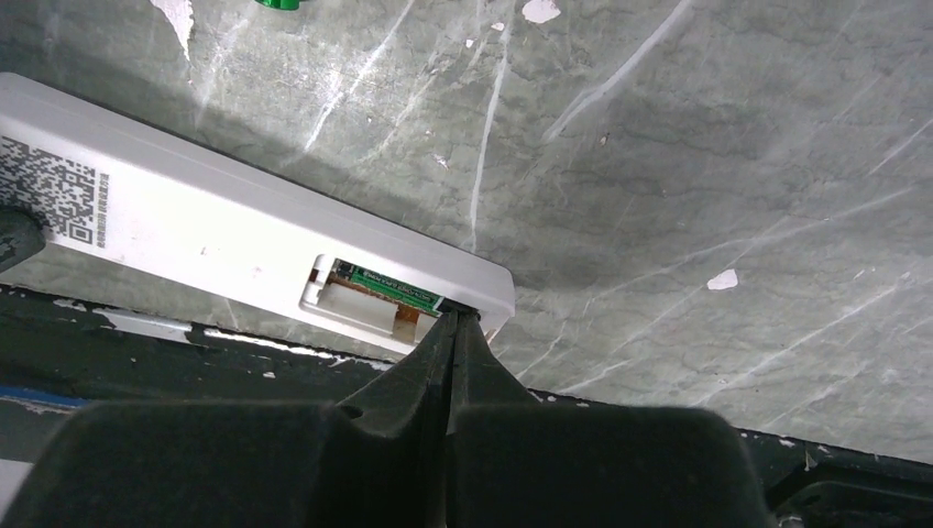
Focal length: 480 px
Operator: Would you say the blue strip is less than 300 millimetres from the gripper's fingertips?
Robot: yep
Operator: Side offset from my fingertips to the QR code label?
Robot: left by 99 millimetres
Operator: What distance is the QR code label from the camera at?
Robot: 117 millimetres
